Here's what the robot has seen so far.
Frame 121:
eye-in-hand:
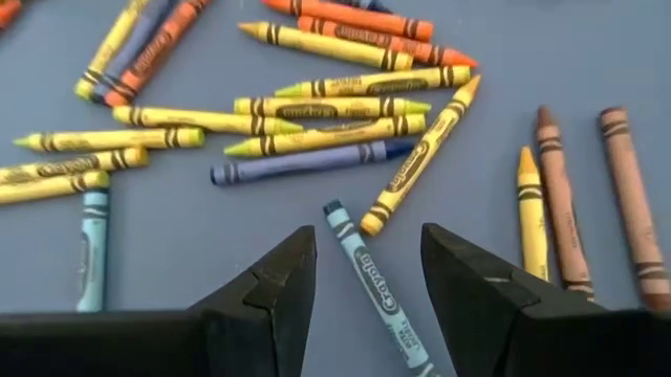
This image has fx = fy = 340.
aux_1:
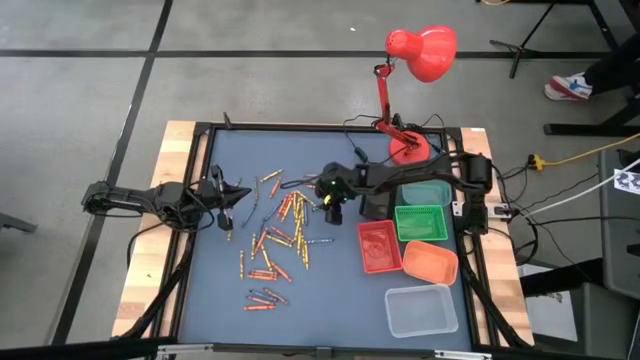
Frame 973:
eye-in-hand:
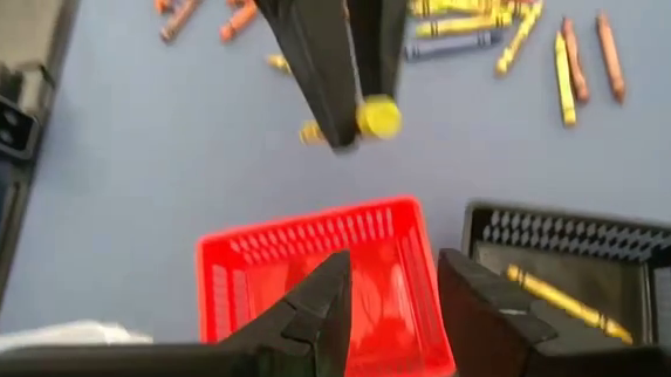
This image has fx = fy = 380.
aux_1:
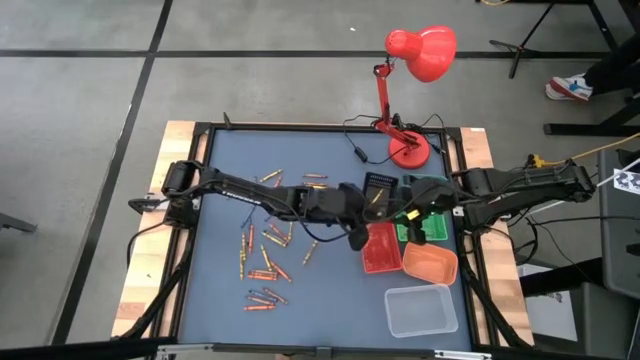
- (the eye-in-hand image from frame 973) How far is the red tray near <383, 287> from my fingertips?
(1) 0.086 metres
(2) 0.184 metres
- (2) 0.184 metres
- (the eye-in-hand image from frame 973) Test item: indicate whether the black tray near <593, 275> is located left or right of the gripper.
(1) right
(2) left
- (1) right
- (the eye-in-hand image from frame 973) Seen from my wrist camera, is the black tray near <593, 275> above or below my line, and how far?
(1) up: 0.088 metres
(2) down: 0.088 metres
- (2) down: 0.088 metres
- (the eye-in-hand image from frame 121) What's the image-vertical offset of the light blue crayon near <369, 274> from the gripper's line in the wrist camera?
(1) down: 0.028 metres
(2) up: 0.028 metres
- (1) down: 0.028 metres
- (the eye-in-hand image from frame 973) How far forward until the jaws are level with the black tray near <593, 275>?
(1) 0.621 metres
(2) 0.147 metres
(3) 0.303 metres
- (2) 0.147 metres
